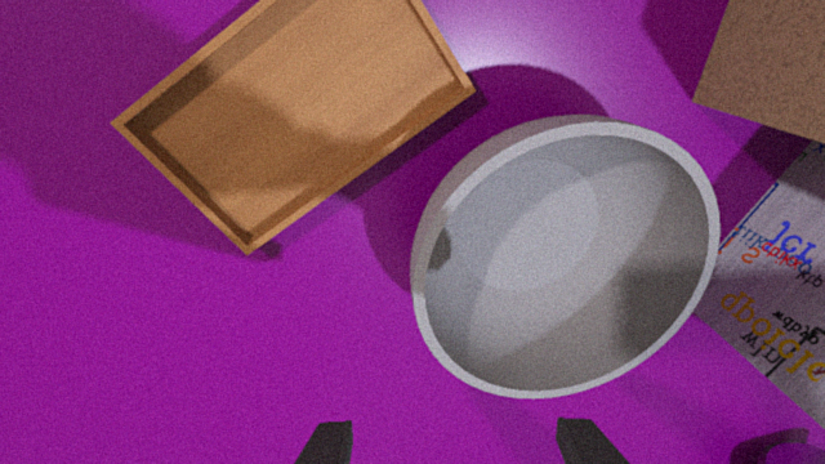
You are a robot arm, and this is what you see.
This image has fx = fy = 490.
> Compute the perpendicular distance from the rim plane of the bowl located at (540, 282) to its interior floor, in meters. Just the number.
0.042
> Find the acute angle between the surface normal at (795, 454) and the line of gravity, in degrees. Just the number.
90
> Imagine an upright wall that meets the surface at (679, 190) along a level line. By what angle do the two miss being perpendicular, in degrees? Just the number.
82
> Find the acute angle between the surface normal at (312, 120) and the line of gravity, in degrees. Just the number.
0
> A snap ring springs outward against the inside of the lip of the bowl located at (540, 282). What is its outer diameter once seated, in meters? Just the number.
0.106
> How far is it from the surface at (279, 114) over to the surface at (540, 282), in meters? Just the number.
0.136
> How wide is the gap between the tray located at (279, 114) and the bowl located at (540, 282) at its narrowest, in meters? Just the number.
0.018
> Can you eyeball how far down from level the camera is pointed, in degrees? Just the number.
63
